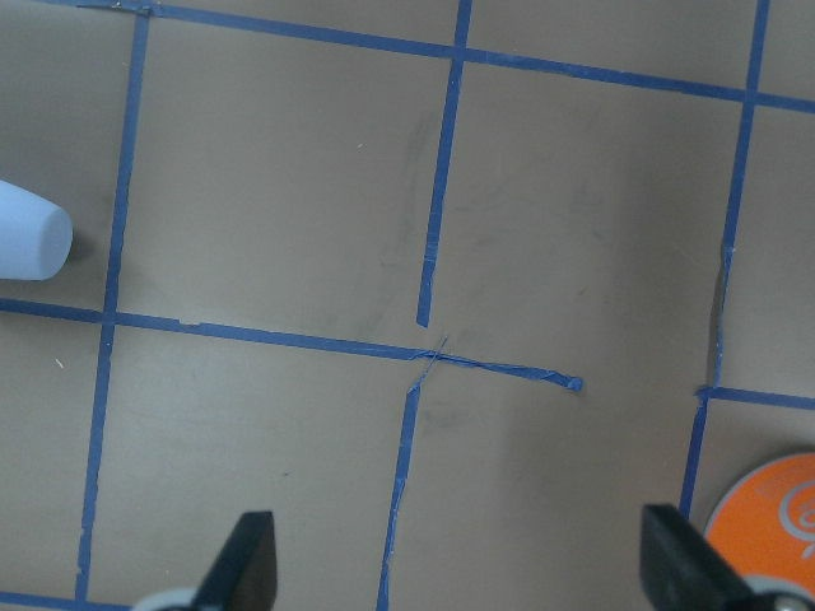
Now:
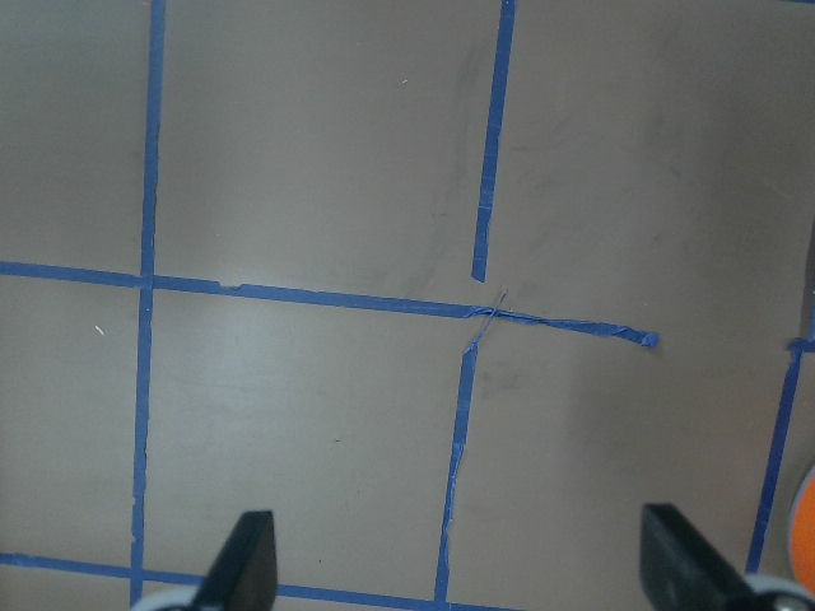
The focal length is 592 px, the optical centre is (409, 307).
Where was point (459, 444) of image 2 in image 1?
[400, 479]
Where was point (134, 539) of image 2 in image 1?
[80, 570]
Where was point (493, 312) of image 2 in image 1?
[435, 355]
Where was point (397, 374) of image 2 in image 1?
[345, 411]
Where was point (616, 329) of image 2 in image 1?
[545, 373]
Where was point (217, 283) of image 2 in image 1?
[177, 321]
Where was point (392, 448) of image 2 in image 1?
[338, 482]
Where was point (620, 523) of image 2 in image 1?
[549, 555]
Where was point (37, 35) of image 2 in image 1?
[19, 85]
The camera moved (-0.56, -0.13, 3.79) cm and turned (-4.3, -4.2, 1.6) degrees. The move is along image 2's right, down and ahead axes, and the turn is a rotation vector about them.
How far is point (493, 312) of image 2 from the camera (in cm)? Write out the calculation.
In image 1: (435, 355)
Lens distortion: small
Corrected for the turn = (435, 355) rotated by (4.3, 4.2, -1.6) degrees = (479, 309)
Disparity in x = 479 - 493 = -14 px
Pixels from centre = 479 - 409 = 70 px
Depth = (focal length * move right - pixels from centre * move ahead) / disparity = (592 * (-0.56) - 70 * 3.79) / (-14) = (-331.52 - 265.3) / (-14) = -596.82 / (-14) = 42.6 cm
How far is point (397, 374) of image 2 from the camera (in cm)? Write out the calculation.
In image 1: (345, 411)
Lens distortion: small
Corrected for the turn = (345, 411) rotated by (4.3, 4.2, -1.6) degrees = (391, 366)
Disparity in y = 366 - 374 = -8 px, too small to triangulate
Depth ~ 43.9 cm
